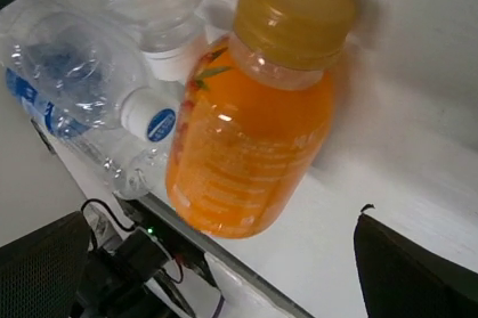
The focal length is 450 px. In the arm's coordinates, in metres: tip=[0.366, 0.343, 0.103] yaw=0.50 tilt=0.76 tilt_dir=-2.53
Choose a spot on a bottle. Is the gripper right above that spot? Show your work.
Bottle: at (256, 115)
Spot straight below the gripper: (310, 137)
Offset right in the image ≈ -0.018 m
Offset up in the image ≈ 0.010 m
Image right, in the arm's axes = (cos(yaw), sin(yaw)) = (cos(0.50), sin(0.50)) = (0.878, 0.479)
Image up, in the arm's axes = (-sin(yaw), cos(yaw)) = (-0.479, 0.878)
Move = offset right · image right + offset up · image up = -0.018 · (0.878, 0.479) + 0.010 · (-0.479, 0.878) = (-0.021, 0.000) m
Target = tip + move = (0.366, 0.343) + (-0.021, 0.000) = (0.345, 0.343) m
Distance to move = √((-0.021)² + 0.000²) = 0.021 m
Lined up (within 0.02 m)? 0.021 ≥ 0.02, so no
